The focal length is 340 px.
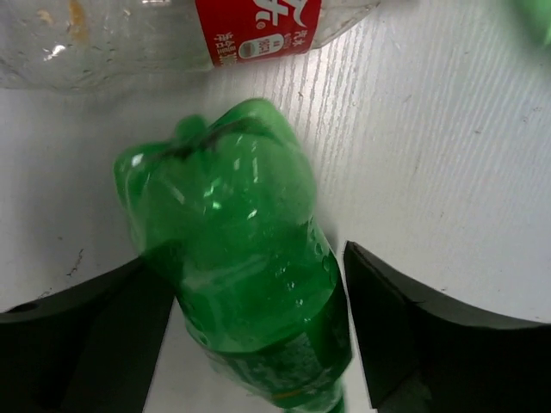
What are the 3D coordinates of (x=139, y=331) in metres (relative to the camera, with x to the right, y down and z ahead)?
(-0.043, 0.038, 0.106)

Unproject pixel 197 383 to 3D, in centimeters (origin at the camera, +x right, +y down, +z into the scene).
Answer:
(-4.2, 9.2, 18.0)

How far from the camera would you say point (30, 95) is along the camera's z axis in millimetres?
127

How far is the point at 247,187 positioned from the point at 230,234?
0.01 meters

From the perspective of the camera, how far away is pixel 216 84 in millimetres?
134

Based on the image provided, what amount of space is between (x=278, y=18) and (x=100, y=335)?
3.55 inches

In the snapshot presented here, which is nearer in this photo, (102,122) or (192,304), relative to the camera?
(192,304)

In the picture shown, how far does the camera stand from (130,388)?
10.0 cm

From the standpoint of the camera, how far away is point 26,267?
148 millimetres

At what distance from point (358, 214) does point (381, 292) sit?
0.07 m

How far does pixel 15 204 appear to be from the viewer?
139mm

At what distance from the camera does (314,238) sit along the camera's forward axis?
0.364ft

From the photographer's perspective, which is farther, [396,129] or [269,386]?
[396,129]

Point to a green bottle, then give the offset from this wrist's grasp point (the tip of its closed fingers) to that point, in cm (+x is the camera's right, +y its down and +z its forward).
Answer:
(232,224), offset (-0.6, -1.3, -5.5)

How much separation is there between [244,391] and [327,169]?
0.425 feet

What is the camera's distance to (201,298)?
0.10m

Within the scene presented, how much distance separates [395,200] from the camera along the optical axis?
159 mm

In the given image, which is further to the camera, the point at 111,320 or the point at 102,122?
the point at 102,122

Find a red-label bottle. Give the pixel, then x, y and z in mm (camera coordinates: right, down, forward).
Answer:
(258, 26), at (-4, -47, 84)
